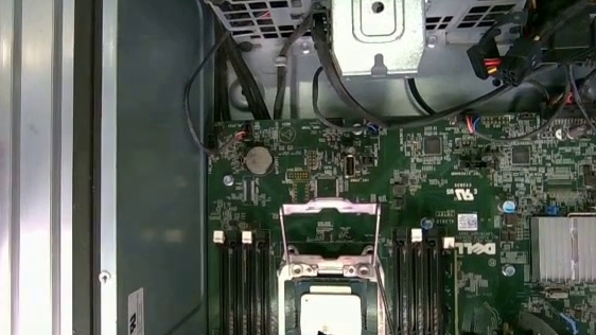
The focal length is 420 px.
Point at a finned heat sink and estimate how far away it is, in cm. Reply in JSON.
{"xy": [572, 248], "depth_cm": 27.0}
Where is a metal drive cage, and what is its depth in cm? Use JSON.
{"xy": [377, 3], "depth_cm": 22.2}
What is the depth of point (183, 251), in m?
0.272
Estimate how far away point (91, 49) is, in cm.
16.8
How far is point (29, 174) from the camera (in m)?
0.363
